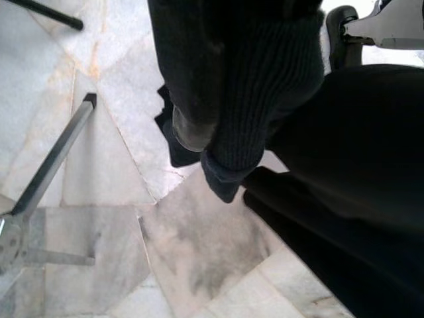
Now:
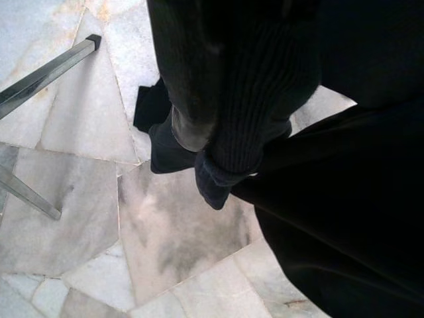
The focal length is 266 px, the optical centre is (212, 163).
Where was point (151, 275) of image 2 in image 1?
[186, 297]
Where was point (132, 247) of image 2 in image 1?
[164, 276]
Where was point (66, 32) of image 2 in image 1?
[64, 96]
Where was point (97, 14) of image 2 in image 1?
[88, 72]
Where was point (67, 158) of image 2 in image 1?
[90, 209]
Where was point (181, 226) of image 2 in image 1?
[204, 250]
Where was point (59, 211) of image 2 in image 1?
[93, 257]
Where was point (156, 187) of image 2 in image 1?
[174, 220]
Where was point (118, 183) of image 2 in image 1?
[140, 223]
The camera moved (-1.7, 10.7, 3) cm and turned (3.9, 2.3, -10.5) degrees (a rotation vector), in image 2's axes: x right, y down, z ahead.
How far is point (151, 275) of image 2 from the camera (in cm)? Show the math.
Same point in image 1: (186, 297)
Lens distortion: small
With the camera's turn undone = (186, 297) rotated by (-3.9, -2.3, 10.5) degrees = (147, 313)
Parallax in y = 313 − 275 = 38 px
Pixels from centre = 313 − 163 = 150 px
Depth = (focal length × move down − pixels from centre × move ahead) ÷ parallax = (266 × 10.7 − 150 × 3) ÷ 38 = (2846.2 − 450) ÷ 38 = 2396.2 ÷ 38 = 63.1 cm
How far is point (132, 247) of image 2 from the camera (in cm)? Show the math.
Same point in image 1: (164, 276)
Lens distortion: small
With the camera's turn undone = (164, 276) rotated by (-3.9, -2.3, 10.5) degrees = (129, 287)
Parallax in y = 287 − 247 = 40 px
Pixels from centre = 287 − 163 = 124 px
Depth = (focal length × move down − pixels from centre × move ahead) ÷ parallax = (266 × 10.7 − 124 × 3) ÷ 40 = (2846.2 − 372) ÷ 40 = 2474.2 ÷ 40 = 61.9 cm
